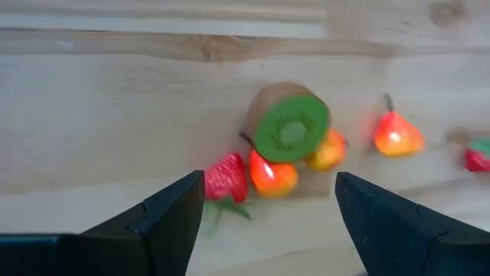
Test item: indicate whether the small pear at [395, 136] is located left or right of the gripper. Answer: right
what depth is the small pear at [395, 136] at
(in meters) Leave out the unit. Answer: 0.189
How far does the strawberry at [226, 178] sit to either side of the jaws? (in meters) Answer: left by 0.023
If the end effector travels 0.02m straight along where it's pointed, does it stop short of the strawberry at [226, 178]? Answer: Yes.
